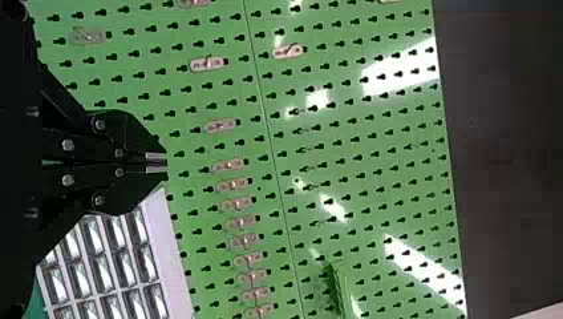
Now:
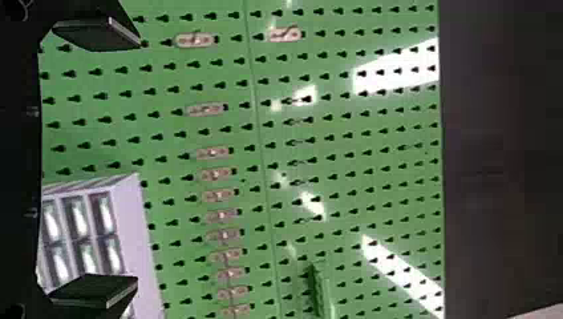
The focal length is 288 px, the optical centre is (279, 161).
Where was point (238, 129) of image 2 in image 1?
[251, 142]
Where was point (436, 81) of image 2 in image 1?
[437, 80]
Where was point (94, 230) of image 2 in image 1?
[131, 241]
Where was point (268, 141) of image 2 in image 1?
[280, 150]
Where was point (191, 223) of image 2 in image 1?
[214, 231]
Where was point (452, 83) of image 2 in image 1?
[454, 80]
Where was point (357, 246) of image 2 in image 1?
[372, 244]
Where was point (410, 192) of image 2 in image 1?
[420, 189]
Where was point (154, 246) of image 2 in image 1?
[182, 254]
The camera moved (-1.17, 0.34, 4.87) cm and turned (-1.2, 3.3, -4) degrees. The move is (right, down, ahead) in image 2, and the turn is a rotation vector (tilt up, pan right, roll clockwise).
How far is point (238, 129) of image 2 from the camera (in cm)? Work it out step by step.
Match in image 1: (251, 142)
Lens distortion: small
With the camera's turn undone = (251, 142) rotated by (1.2, -3.3, 4) degrees = (236, 133)
Parallax in y = 133 - 129 = 4 px, too small to triangulate
Depth by eye ~ 65.8 cm
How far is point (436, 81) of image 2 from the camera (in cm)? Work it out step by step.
Match in image 1: (437, 80)
Lens distortion: small
With the camera's turn undone = (437, 80) rotated by (1.2, -3.3, 4) degrees = (422, 86)
Parallax in x = 422 - 436 = -14 px
Pixels from centre = 422 - 279 = 143 px
Depth = (focal length * move right - pixels from centre * move ahead) / parallax = (288 * (-1.17) - 143 * 4.87) / (-14) = (-336.96 - 696.41) / (-14) = -1033.37 / (-14) = 73.8 cm
